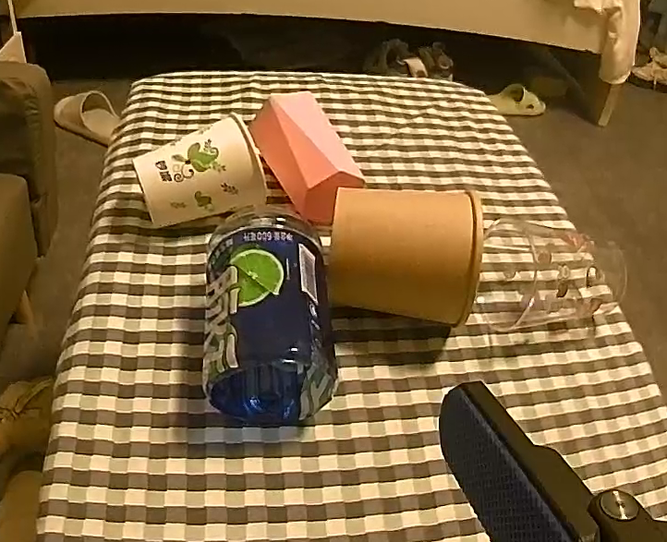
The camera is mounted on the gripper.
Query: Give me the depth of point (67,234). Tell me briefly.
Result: I'd estimate 103.8 cm.
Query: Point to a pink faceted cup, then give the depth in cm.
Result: (309,154), 39.8 cm
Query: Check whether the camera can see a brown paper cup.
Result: yes
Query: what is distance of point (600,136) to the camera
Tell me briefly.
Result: The depth is 168.3 cm.
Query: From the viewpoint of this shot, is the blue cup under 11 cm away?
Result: no
